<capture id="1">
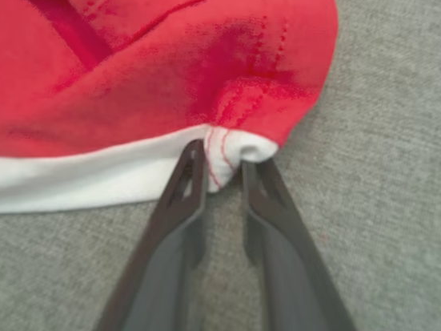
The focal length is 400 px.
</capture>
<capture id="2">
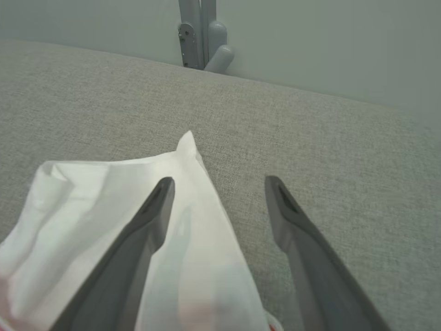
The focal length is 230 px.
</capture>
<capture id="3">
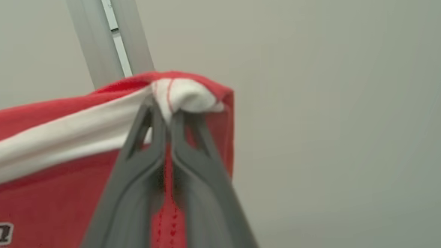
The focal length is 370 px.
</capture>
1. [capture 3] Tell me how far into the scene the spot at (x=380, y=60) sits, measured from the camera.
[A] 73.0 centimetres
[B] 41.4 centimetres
[B] 41.4 centimetres
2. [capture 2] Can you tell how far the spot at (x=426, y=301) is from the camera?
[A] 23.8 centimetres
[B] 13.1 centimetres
[B] 13.1 centimetres
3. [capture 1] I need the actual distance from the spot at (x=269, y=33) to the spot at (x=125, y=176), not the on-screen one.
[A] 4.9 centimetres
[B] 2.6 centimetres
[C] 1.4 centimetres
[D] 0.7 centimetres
[A] 4.9 centimetres
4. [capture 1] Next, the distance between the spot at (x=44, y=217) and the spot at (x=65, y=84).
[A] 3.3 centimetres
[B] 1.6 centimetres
[A] 3.3 centimetres
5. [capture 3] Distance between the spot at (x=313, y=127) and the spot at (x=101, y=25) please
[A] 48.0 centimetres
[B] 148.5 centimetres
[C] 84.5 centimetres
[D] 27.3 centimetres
[D] 27.3 centimetres
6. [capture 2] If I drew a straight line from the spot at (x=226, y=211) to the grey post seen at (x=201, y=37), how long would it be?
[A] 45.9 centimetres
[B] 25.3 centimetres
[A] 45.9 centimetres
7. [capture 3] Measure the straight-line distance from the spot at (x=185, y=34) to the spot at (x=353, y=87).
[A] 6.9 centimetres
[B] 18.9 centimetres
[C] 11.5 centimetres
[B] 18.9 centimetres
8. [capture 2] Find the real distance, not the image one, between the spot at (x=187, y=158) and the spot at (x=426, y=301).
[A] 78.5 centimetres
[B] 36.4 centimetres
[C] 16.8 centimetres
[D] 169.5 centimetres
[C] 16.8 centimetres
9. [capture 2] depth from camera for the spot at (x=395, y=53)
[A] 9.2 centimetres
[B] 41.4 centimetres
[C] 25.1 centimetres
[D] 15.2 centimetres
[B] 41.4 centimetres
